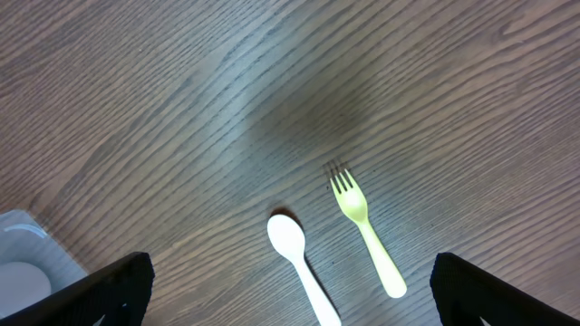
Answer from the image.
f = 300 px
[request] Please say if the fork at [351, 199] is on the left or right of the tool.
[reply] right
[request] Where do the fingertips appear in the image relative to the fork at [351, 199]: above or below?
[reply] below
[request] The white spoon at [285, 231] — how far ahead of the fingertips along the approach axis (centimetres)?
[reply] 16.5 centimetres
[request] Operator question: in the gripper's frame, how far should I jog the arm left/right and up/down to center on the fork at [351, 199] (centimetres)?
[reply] 6.0 centimetres right / 7.9 centimetres down
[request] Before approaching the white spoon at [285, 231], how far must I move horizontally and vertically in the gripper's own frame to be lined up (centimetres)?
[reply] 0.4 centimetres left / 11.3 centimetres down
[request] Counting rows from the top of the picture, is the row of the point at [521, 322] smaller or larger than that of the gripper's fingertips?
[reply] larger
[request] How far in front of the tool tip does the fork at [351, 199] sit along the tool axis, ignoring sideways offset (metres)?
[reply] 0.170 metres
